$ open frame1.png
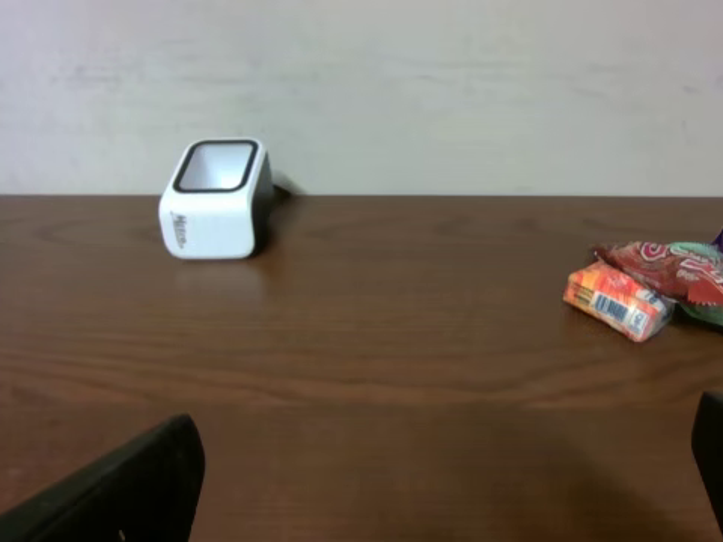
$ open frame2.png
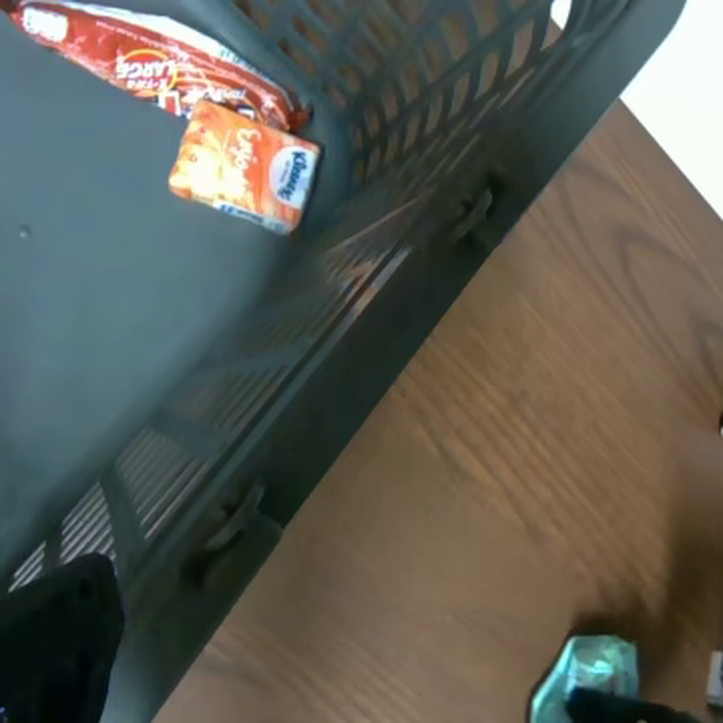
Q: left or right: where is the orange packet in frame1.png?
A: Right.
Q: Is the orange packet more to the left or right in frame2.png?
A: Left.
